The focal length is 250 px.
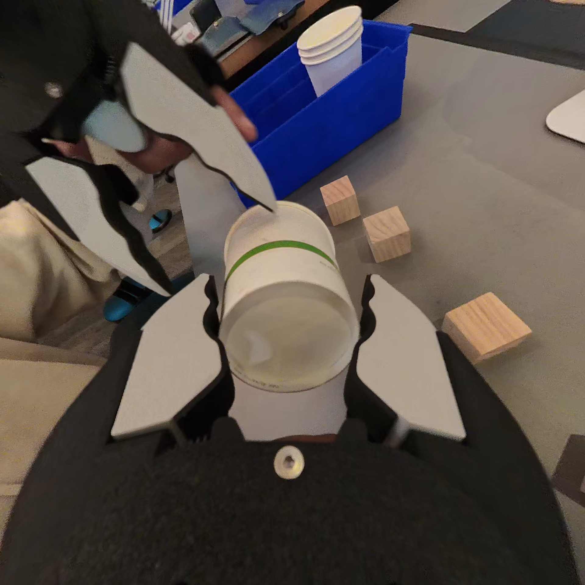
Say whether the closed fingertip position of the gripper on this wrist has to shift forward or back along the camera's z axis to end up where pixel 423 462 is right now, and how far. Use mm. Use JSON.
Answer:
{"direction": "back", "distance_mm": 94}

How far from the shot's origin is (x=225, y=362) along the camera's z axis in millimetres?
75

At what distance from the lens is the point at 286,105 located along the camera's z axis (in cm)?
48.0

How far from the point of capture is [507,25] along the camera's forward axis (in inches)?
15.15

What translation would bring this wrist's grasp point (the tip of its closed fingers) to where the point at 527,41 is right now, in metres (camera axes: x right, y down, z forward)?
(0.339, -0.352, 0.209)

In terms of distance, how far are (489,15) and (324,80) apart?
33.0 centimetres

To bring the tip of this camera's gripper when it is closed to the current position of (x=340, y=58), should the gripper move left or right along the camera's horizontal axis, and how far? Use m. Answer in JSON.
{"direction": "right", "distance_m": 0.066}

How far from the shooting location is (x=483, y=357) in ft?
0.652

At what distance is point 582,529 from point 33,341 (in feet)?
1.873

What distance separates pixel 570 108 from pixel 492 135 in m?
0.072

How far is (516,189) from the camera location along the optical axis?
264mm

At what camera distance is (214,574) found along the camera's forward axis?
0.037 metres

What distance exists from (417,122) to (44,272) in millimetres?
563

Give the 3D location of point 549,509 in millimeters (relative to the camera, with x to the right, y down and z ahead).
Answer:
(49, 41, 47)

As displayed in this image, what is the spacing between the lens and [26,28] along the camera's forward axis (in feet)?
0.331

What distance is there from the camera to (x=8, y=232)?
0.964 ft

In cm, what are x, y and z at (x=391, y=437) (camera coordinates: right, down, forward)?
(2.6, 3.9, 6.5)

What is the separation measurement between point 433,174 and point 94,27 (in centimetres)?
34.2

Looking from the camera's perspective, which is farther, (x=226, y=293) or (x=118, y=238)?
(x=118, y=238)

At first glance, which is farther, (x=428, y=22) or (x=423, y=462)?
(x=428, y=22)

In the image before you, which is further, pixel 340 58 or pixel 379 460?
pixel 340 58

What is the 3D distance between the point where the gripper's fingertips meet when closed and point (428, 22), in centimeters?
66.8

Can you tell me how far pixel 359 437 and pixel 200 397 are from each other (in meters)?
0.041

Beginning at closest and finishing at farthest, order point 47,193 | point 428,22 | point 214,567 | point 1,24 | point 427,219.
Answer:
point 214,567 → point 1,24 → point 47,193 → point 427,219 → point 428,22

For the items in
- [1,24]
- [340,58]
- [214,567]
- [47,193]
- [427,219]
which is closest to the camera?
[214,567]

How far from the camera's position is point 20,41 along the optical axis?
102 millimetres

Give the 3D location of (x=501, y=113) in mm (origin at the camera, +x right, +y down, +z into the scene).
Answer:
(269, -231, 316)
